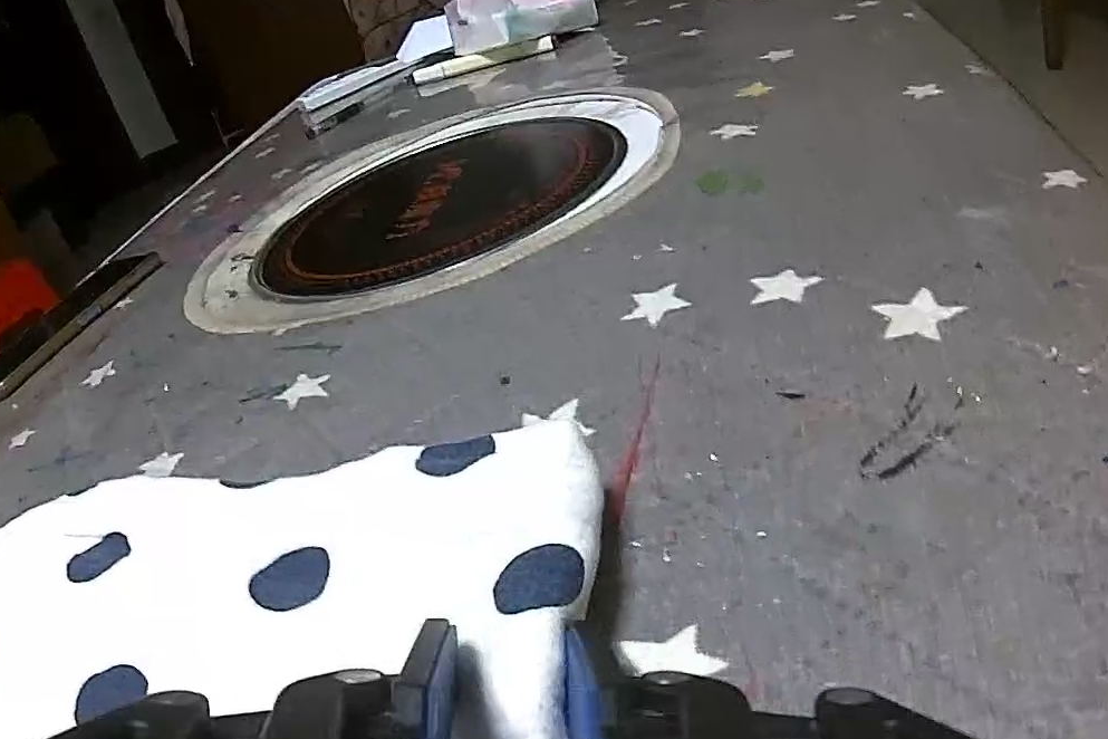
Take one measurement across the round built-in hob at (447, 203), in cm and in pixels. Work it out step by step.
Real span: about 23.6 cm
Edges: (254, 274), (625, 139)
Apparent span = sqrt((625 - 254)^2 + (274 - 139)^2) = 395 px
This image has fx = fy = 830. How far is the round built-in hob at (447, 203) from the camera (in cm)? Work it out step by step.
Distance = focal length * real span / apparent span = 830 * 23.6 / 395 = 49.6 cm
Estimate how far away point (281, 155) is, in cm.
72.4
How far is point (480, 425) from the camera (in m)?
0.271
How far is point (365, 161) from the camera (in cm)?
60.5
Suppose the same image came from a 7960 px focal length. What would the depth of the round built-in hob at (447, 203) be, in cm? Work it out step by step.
Distance = focal length * real span / apparent span = 7960 * 23.6 / 395 = 475.6 cm
